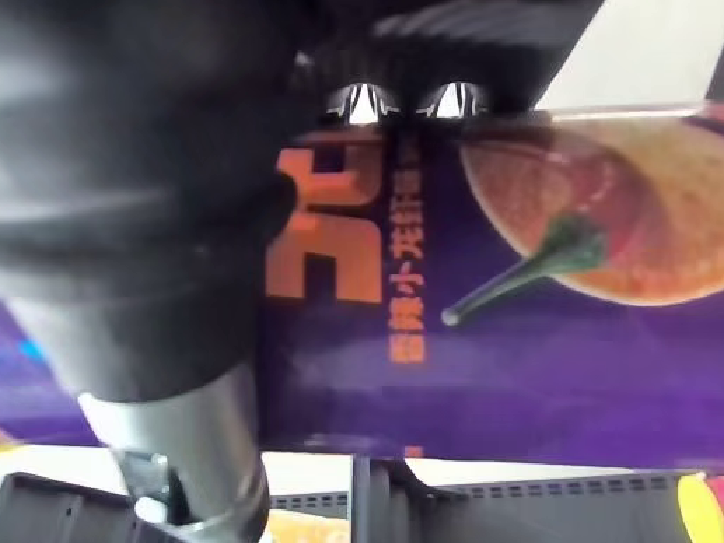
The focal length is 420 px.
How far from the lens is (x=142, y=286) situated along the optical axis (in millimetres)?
53

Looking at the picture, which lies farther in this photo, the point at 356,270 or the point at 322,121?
the point at 322,121

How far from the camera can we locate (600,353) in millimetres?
75

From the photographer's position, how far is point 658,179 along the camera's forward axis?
0.255 feet

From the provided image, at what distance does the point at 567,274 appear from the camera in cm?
7.6

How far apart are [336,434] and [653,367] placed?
2.18 inches

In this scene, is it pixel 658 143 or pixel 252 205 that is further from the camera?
pixel 658 143

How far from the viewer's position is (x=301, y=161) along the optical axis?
82mm

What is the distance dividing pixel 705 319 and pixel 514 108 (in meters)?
0.06

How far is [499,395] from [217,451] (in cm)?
5.0

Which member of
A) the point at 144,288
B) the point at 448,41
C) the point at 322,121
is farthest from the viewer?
the point at 322,121

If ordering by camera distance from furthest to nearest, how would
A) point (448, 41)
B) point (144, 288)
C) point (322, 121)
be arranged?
point (322, 121) → point (448, 41) → point (144, 288)

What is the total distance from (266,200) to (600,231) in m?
0.06

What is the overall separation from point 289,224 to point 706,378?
7.5 cm

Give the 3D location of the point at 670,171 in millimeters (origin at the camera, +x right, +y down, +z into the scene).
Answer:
(52, -17, 78)

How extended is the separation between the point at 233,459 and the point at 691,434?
7.9 centimetres

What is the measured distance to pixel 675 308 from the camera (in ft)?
0.24

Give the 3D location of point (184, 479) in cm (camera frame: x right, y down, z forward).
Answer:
(-3.1, 3.7, 7.1)

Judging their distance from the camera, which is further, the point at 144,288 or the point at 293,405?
the point at 293,405

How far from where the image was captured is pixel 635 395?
0.247 ft

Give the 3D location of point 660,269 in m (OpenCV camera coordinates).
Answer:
(0.049, 0.000, 0.075)

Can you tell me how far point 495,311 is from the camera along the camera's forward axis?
0.07 m

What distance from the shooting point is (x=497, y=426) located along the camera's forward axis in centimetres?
7.7
